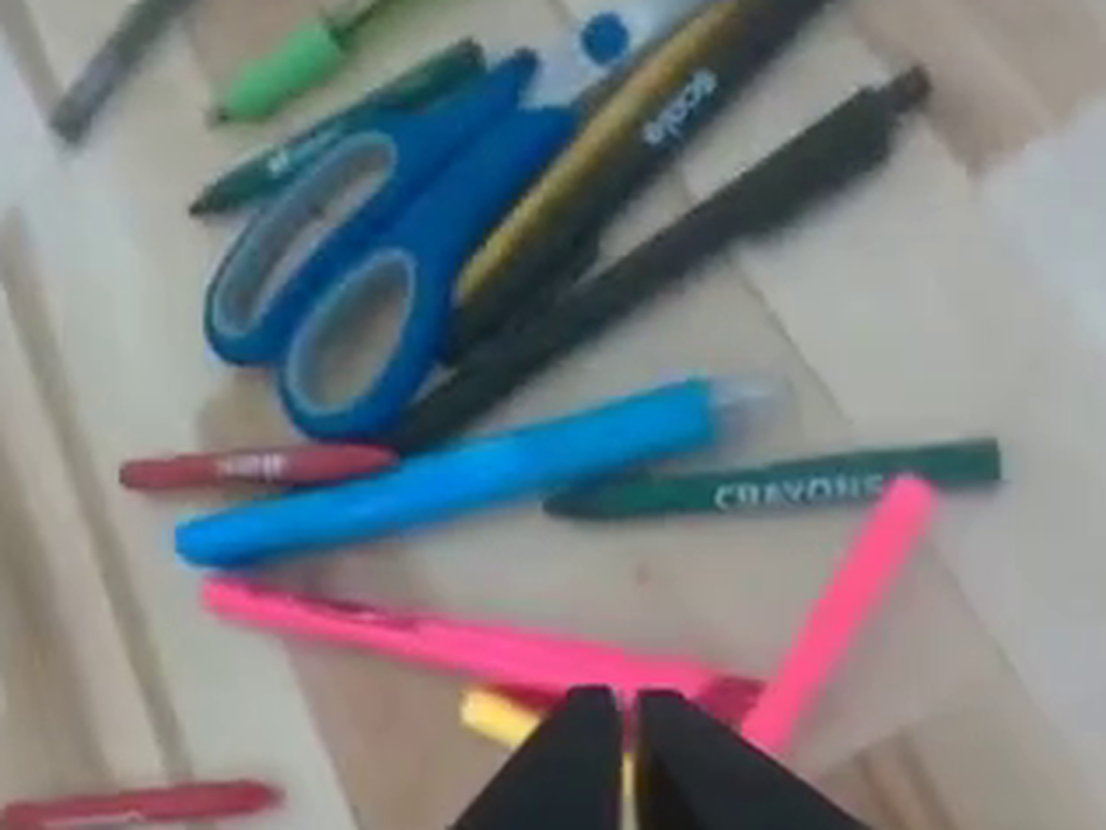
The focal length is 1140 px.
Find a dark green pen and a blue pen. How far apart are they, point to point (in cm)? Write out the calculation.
Dark green pen: at (834, 478), depth ≈ 21.0 cm
Blue pen: at (516, 464), depth ≈ 23.4 cm
Difference across the image ≈ 5.9 cm
Depth difference = 23.4 - 21.0 = 2.4 cm
Distance = √(difference across the image² + depth difference²) = √(5.9² + 2.4²) = 6.4 cm
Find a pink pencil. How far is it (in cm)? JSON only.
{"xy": [887, 541], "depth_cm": 20.7}
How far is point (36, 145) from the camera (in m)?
0.339
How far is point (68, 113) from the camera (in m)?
0.329
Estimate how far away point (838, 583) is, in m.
0.210
